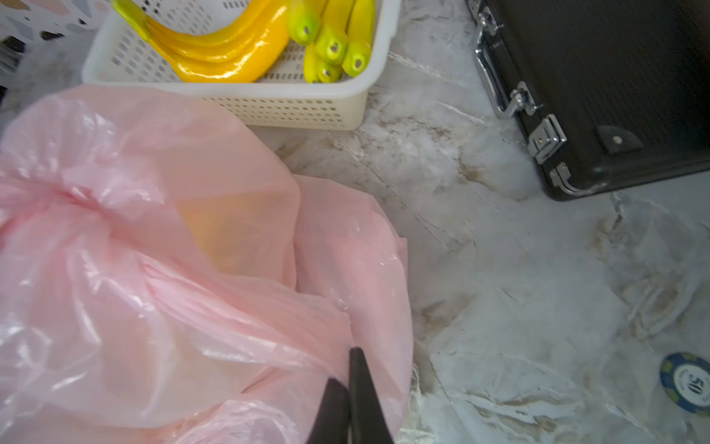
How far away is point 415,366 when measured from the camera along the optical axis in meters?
0.23

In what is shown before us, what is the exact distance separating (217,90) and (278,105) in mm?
57

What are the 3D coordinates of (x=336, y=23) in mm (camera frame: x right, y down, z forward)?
(-14, -201, 272)

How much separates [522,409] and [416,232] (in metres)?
0.17

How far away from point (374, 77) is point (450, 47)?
0.627 ft

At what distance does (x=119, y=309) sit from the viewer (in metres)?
0.09

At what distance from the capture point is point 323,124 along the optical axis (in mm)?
303

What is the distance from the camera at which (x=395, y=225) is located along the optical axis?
27.3 centimetres

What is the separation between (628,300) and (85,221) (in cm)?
36.7

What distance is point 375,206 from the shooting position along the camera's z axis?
25.8 cm

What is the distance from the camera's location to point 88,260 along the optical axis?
0.09 m

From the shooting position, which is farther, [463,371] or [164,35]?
[164,35]

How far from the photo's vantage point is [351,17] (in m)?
0.29

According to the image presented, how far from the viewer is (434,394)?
22.4 cm

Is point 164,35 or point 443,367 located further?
point 164,35

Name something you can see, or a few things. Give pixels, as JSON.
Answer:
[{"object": "banana", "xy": [226, 231]}, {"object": "blue poker chip", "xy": [691, 382]}]

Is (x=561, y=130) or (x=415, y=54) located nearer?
(x=561, y=130)

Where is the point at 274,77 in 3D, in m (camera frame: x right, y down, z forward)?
(-0.109, -0.194, 0.363)
